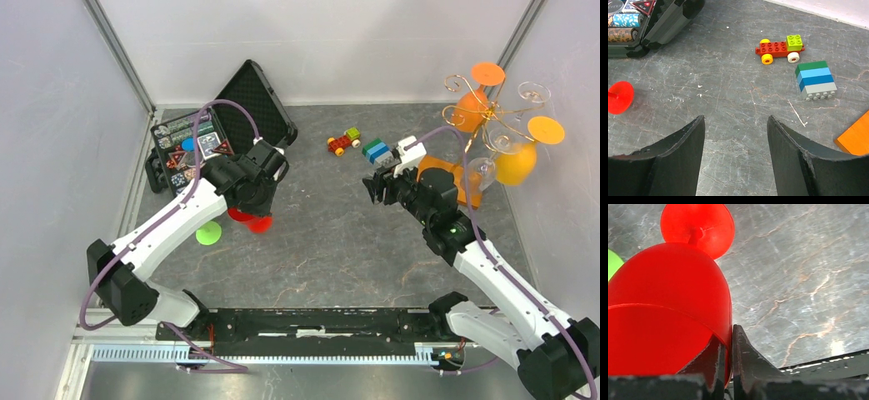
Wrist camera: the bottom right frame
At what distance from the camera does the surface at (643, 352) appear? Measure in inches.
6.1 in
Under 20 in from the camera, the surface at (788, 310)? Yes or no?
yes
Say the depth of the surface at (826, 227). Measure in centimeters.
28.3 cm
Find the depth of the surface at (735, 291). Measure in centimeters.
31.9 cm
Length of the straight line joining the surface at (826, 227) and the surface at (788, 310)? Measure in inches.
4.5 in
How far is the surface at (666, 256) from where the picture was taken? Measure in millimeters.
130 mm
